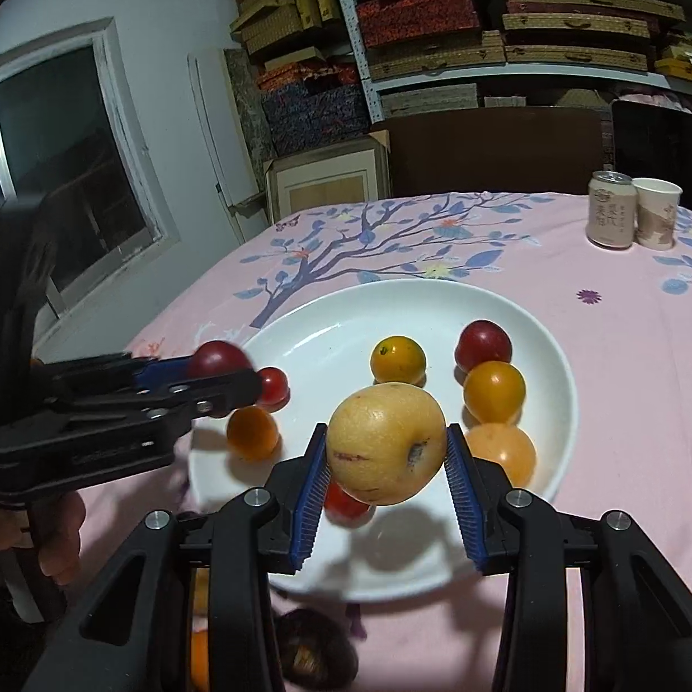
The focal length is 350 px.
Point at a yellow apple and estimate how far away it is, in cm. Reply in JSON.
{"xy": [387, 446], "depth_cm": 9.4}
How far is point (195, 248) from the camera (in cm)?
129.2
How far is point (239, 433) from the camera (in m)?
0.202
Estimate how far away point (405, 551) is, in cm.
15.5
